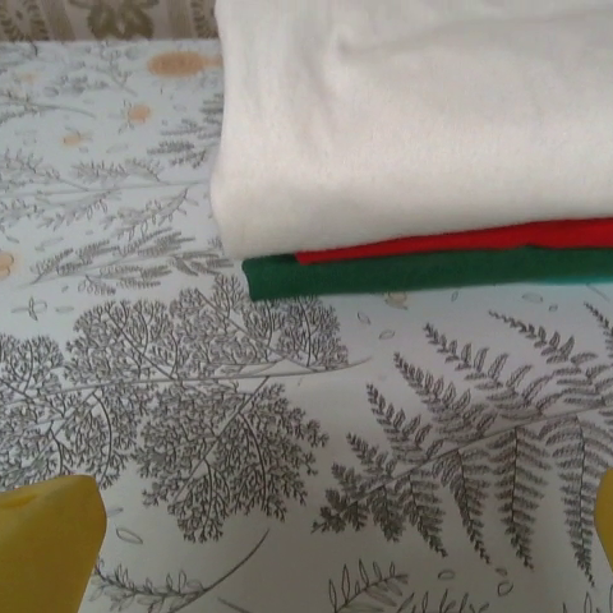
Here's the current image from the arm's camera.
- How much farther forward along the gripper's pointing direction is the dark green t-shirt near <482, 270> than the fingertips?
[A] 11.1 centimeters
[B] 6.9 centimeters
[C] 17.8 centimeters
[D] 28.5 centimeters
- A
